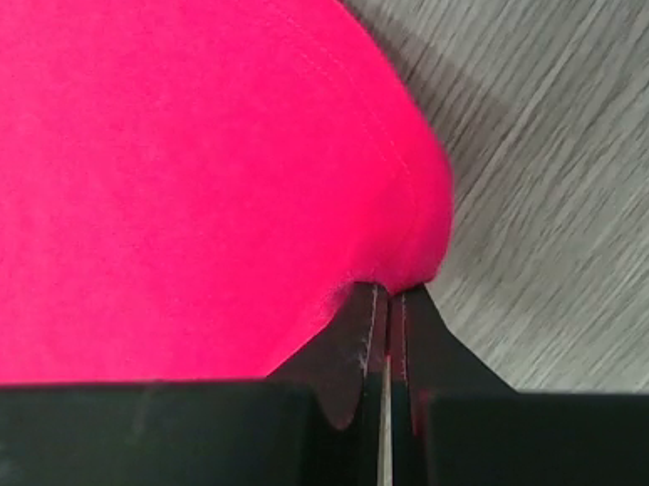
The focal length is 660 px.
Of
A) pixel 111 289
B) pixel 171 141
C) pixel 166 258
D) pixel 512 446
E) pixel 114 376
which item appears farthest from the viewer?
pixel 114 376

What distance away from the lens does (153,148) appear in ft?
0.751

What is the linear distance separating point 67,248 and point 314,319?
0.366 feet

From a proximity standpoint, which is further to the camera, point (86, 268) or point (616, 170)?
point (86, 268)

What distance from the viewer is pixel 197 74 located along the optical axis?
20.7 centimetres

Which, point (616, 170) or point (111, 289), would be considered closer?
point (616, 170)

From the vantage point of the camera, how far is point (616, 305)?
172 mm

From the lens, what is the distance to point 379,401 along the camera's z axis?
0.079 meters

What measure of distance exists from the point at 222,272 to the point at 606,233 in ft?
0.430

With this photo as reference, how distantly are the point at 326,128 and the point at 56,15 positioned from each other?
0.344ft

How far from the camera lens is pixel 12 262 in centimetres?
29.5

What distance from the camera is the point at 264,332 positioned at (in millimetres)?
240

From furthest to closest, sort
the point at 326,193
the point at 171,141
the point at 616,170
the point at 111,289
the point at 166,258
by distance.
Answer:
the point at 111,289, the point at 166,258, the point at 171,141, the point at 326,193, the point at 616,170

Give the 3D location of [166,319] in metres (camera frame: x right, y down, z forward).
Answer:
(-0.059, 0.029, 0.260)

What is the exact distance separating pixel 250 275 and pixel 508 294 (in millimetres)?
90

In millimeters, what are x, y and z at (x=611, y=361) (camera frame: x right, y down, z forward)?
(81, 34, 179)

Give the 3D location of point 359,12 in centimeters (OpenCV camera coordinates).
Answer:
(1.0, -6.2, 17.5)

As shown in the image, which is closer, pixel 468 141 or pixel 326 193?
pixel 468 141

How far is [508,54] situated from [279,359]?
0.136 m

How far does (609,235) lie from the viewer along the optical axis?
0.165 m

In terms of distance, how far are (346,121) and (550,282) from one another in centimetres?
7.4

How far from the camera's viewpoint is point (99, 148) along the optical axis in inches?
9.52

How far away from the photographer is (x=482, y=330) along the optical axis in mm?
196
